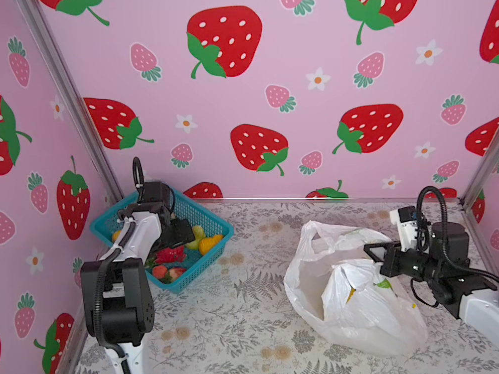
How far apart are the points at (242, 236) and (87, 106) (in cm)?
56.9
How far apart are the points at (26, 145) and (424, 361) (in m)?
1.049
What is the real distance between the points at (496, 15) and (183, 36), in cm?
72.9
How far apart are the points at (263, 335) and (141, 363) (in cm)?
38.3
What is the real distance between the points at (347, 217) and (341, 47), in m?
0.515
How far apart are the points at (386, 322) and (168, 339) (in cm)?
54.0
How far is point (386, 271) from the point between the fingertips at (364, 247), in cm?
10.7
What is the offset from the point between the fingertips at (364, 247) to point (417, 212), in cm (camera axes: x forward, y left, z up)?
-11.4, -7.9, 7.5
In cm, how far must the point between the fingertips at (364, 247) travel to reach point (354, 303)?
17.1
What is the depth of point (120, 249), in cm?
60.2
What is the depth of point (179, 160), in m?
1.158
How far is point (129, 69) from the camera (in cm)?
92.4
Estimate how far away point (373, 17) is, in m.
0.840
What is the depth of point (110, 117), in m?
1.035
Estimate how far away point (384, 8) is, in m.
0.829
